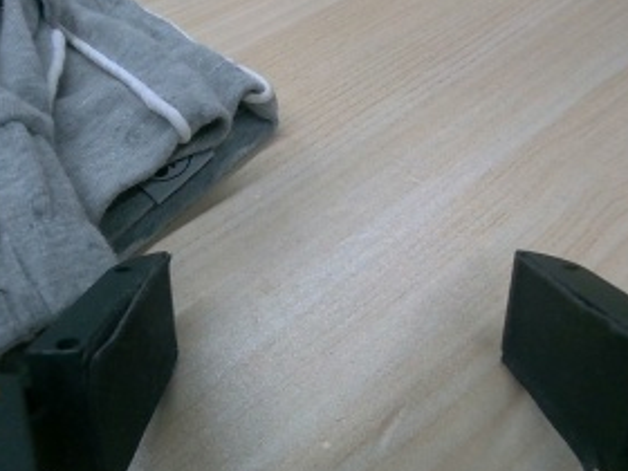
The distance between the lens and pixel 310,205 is 4.9 inches.
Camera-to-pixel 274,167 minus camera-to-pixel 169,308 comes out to 1.8 inches.
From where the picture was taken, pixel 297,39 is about 6.3 inches away.
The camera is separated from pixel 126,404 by 2.7 inches.
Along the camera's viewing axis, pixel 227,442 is 3.7 inches out.
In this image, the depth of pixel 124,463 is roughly 2.7 inches.
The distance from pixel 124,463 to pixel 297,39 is 5.3 inches.
